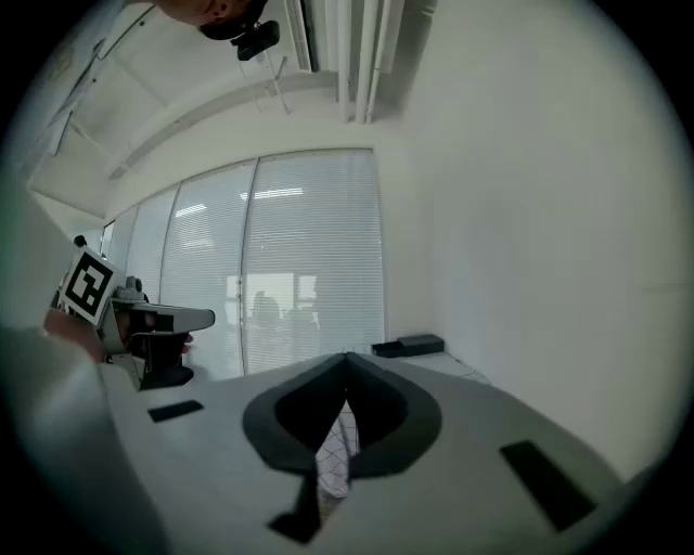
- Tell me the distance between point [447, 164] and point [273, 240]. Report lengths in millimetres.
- about 1214 millimetres
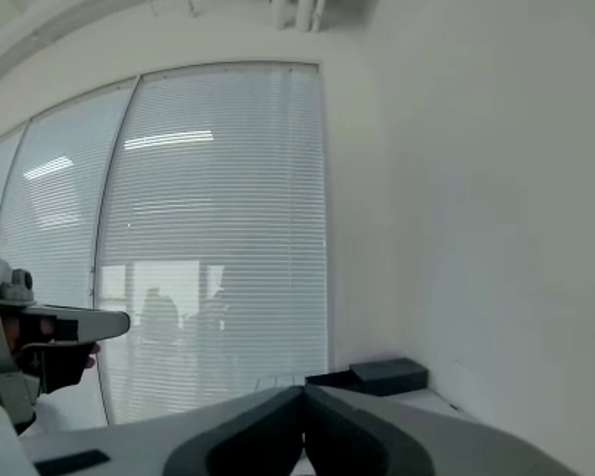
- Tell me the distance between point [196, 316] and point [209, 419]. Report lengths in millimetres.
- about 888 millimetres
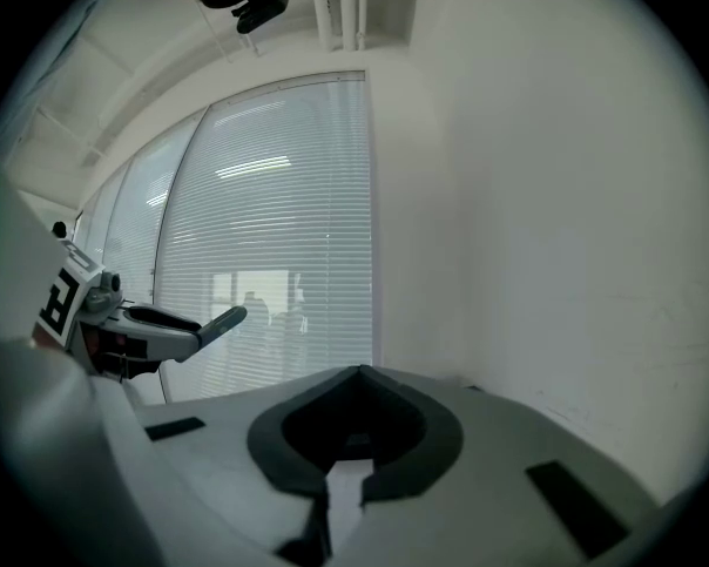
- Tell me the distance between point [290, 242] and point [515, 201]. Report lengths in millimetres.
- about 653 millimetres
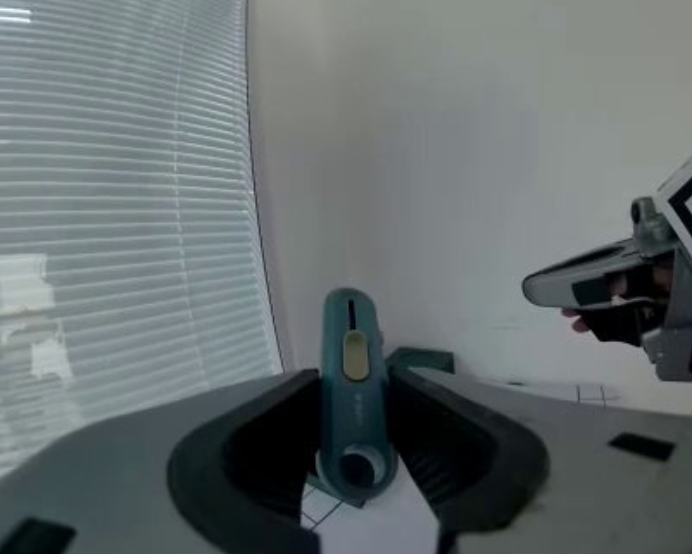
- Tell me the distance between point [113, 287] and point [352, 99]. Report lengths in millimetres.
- about 728 millimetres
